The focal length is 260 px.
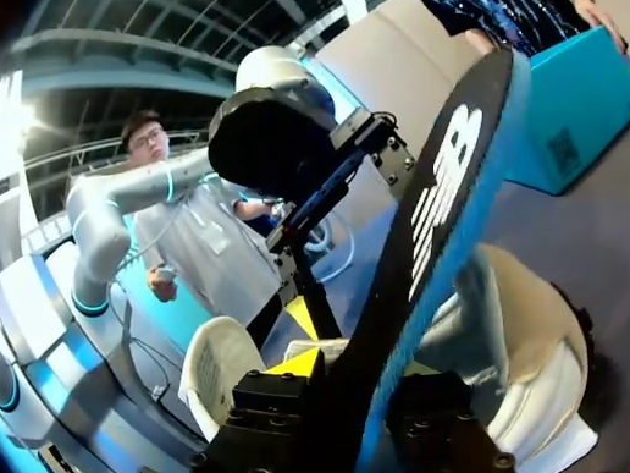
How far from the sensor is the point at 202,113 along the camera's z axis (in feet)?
17.019

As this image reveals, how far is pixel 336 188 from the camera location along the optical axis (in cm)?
18.0

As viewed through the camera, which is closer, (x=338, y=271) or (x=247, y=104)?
(x=247, y=104)

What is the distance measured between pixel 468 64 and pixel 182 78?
510.2cm

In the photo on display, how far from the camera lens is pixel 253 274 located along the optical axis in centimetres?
94.7

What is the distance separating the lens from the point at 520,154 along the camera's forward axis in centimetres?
23.2

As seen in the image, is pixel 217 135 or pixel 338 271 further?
pixel 338 271

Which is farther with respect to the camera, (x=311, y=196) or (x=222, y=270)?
(x=222, y=270)

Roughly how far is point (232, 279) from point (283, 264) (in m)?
0.783

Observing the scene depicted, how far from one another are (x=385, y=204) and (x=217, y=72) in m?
5.374

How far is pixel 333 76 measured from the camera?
1.704 m

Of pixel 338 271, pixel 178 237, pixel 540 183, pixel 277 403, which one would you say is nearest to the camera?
pixel 277 403

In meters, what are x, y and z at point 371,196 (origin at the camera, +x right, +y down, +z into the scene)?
(0.431, -0.314, 1.934)

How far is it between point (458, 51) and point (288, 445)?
7.189 feet

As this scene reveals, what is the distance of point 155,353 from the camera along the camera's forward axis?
173.8 cm

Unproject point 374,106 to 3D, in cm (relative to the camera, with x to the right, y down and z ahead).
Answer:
(40.8, -97.6, 171.6)

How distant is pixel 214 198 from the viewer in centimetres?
96.0

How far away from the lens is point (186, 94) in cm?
439.5

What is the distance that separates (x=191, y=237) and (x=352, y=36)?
5.966 feet

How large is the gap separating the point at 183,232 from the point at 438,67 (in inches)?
75.55

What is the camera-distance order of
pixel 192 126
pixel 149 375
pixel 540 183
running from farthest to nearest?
pixel 192 126, pixel 149 375, pixel 540 183

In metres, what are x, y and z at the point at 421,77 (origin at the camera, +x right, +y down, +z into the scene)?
(0.728, -1.192, 1.513)

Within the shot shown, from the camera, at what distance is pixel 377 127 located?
13.8cm
